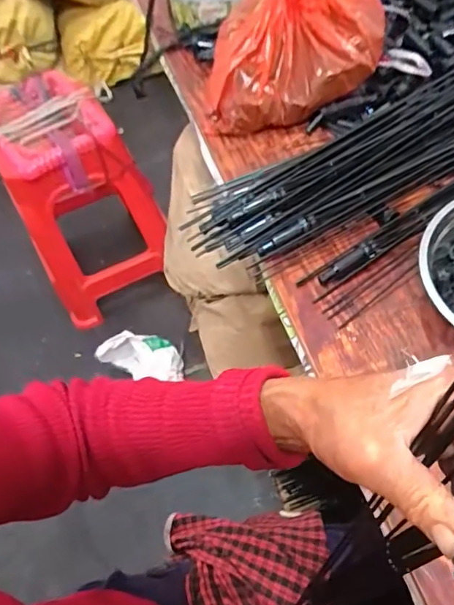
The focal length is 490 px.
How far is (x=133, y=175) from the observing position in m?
1.393

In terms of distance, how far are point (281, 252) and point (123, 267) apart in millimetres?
991

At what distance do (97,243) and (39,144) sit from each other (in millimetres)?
700

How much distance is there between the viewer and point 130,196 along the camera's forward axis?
1427 millimetres

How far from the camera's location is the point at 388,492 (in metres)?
0.204

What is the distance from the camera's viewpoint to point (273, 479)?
3.772 ft

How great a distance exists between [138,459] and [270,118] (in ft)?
1.812

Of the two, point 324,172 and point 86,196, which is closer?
point 324,172

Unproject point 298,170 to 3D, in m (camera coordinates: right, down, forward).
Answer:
(0.094, -0.153, 0.653)

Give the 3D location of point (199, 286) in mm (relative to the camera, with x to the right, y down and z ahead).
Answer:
(-55, -21, 1140)

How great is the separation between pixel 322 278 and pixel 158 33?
2.108 ft

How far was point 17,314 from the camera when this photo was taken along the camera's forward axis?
6.109ft

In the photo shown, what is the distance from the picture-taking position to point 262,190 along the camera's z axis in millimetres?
646

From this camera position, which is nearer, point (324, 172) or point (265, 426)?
point (265, 426)

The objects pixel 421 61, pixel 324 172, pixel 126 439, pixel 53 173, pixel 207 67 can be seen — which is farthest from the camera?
pixel 53 173

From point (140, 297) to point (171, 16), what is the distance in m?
0.876

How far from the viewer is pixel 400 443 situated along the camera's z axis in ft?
0.705

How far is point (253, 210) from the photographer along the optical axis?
63.4cm

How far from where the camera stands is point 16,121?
4.510 ft

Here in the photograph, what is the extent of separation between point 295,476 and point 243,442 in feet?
3.027

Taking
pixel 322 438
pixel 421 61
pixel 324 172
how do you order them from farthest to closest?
pixel 421 61 → pixel 324 172 → pixel 322 438

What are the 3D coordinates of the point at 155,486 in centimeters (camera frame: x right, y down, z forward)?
(-18.1, 47.2, 118.8)

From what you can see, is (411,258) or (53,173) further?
(53,173)
